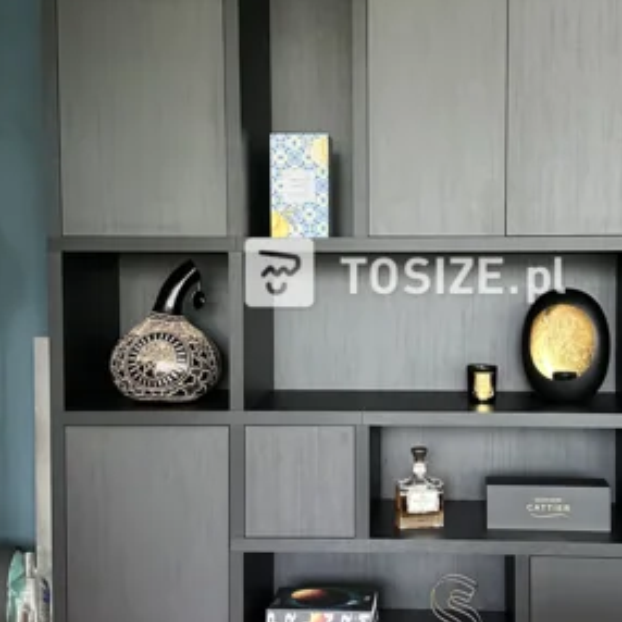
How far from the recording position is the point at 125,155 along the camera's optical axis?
2469mm

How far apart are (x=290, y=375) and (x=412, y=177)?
0.75 metres

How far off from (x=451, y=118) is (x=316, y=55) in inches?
22.6

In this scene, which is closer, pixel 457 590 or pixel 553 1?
pixel 553 1

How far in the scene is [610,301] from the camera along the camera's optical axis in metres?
2.63

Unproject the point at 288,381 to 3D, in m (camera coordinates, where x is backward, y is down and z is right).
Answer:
(-2.80, 0.21, -0.06)

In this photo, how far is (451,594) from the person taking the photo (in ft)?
8.91

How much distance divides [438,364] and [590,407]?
19.4 inches

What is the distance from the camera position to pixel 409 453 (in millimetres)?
2741

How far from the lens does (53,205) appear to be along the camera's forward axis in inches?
97.8

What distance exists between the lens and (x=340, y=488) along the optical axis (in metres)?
2.41

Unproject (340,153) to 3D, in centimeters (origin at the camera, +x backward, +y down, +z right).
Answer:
(-271, -45, 9)

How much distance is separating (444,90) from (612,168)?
46 cm

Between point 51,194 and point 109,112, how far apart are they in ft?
0.85

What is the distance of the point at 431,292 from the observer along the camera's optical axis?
2.72m

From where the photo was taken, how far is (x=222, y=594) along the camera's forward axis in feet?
8.00

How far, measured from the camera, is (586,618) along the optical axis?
7.54ft

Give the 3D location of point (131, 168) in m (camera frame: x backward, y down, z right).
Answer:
(-2.47, -0.36, -0.45)

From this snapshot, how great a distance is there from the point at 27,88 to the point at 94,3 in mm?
530
